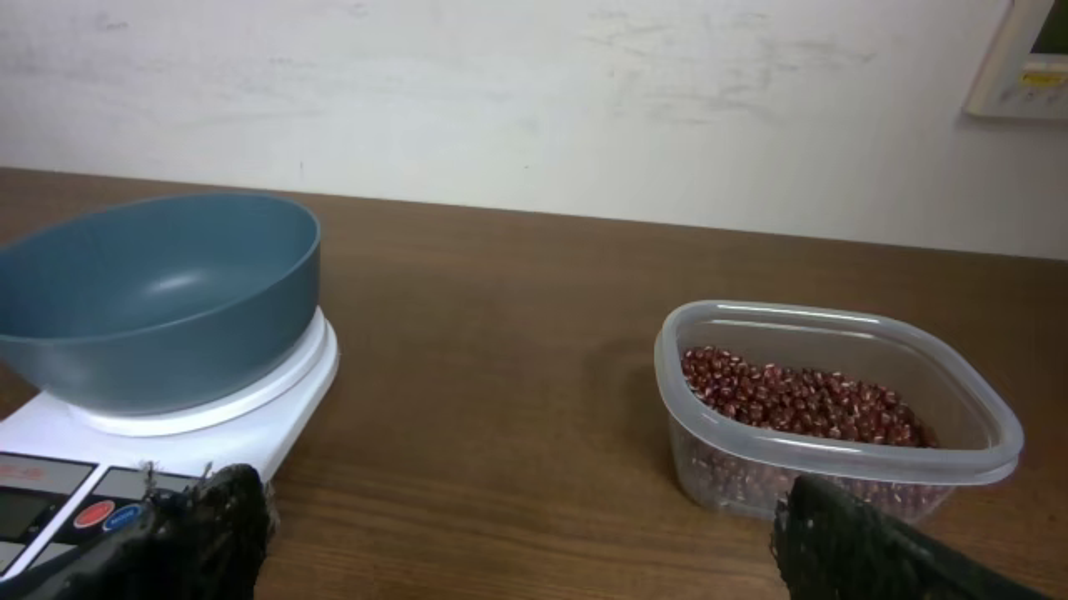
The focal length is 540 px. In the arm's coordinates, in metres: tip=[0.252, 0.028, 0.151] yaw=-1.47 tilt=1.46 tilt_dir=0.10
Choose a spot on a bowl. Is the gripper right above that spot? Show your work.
Bowl: pixel (161, 290)
Going straight down, the gripper lands: below the picture
Gap right in the picture ≈ -0.243 m
Gap up in the picture ≈ 0.241 m
Picture right, in the arm's axes = (cos(yaw), sin(yaw)) = (cos(-1.47), sin(-1.47)) = (0.101, -0.995)
Picture up, in the arm's axes = (-sin(yaw), cos(yaw)) = (0.995, 0.101)
Move = gap right × picture right + gap up × picture up = -0.243 × (0.101, -0.995) + 0.241 × (0.995, 0.101) = (0.215, 0.266) m
Goal = tip + move = (0.252, 0.028) + (0.215, 0.266) = (0.467, 0.294) m
Distance to move = √(0.215² + 0.266²) = 0.342 m
Lined up (within 0.02 m)? 0.342 ≥ 0.02, so no
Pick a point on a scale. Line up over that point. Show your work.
Scale: pixel (75, 452)
Going straight down, the gripper lands: below the picture
Gap right in the picture ≈ -0.228 m
Gap up in the picture ≈ 0.128 m
Picture right, in the arm's axes = (cos(yaw), sin(yaw)) = (cos(-1.47), sin(-1.47)) = (0.101, -0.995)
Picture up, in the arm's axes = (-sin(yaw), cos(yaw)) = (0.995, 0.101)
Move = gap right × picture right + gap up × picture up = -0.228 × (0.101, -0.995) + 0.128 × (0.995, 0.101) = (0.104, 0.240) m
Goal = tip + move = (0.252, 0.028) + (0.104, 0.240) = (0.356, 0.268) m
Distance to move = √(0.104² + 0.240²) = 0.262 m
Lined up before the move (within 0.02 m)? 0.262 ≥ 0.02, so no
